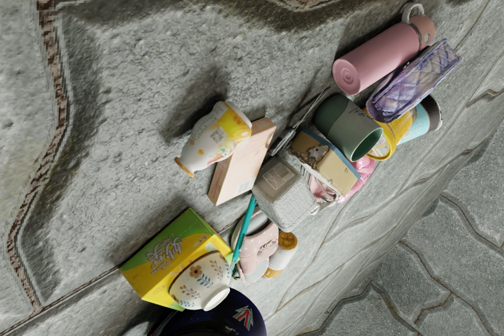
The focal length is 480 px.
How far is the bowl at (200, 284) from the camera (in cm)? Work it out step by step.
Opposite edges: (179, 305), (228, 263)
Physical size across the line of sight ≈ 11.2 cm
Apparent size = sqrt((228 - 179)^2 + (305 - 263)^2) = 65 px
Depth = focal length * physical size / apparent size = 480 * 11.2 / 65 = 82.7 cm
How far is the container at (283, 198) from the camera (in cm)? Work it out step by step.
Opposite edges: (262, 166), (308, 215)
Physical size across the line of sight ≈ 12.7 cm
Apparent size = sqrt((308 - 262)^2 + (215 - 166)^2) = 67 px
Depth = focal length * physical size / apparent size = 480 * 12.7 / 67 = 91.0 cm
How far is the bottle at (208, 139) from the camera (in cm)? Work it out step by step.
Opposite edges: (241, 111), (182, 170)
Physical size across the line of sight ≈ 11.1 cm
Apparent size = sqrt((241 - 182)^2 + (170 - 111)^2) = 83 px
Depth = focal length * physical size / apparent size = 480 * 11.1 / 83 = 64.2 cm
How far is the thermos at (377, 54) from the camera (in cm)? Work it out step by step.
Opposite edges: (338, 86), (428, 16)
Physical size across the line of sight ≈ 19.2 cm
Apparent size = sqrt((428 - 338)^2 + (86 - 16)^2) = 114 px
Depth = focal length * physical size / apparent size = 480 * 19.2 / 114 = 80.8 cm
